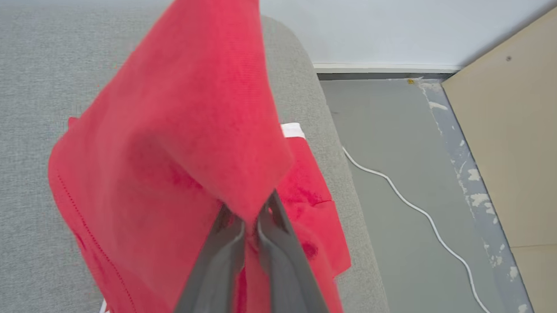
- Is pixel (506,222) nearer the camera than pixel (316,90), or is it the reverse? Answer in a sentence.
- I'd say pixel (316,90).
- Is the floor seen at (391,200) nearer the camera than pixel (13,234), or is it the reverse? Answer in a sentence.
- I'd say pixel (13,234).
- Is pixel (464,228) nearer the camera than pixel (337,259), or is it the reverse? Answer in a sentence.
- I'd say pixel (337,259).
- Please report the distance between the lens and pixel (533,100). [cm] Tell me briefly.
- About 73.8 centimeters from the camera.
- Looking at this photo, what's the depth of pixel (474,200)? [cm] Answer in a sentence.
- It's 83.4 centimeters away.
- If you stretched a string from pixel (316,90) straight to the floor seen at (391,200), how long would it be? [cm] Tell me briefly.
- Best guess: 48.5 centimeters.
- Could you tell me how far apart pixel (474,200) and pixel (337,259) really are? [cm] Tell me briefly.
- Just about 76.7 centimeters.
